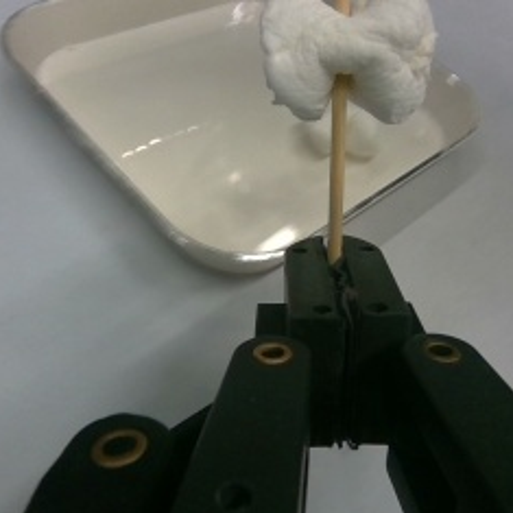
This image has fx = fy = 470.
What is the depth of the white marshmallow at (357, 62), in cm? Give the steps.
Physical size ≈ 3.9 cm
Edges: (265, 62), (428, 62)
Apparent size = 428 - 265 = 163 px
Distance from the camera = focal length · physical size / apparent size = 470 · 3.9 / 163 = 11.2 cm
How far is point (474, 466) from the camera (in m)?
0.05
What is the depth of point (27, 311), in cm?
13.3
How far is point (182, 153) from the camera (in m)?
0.18
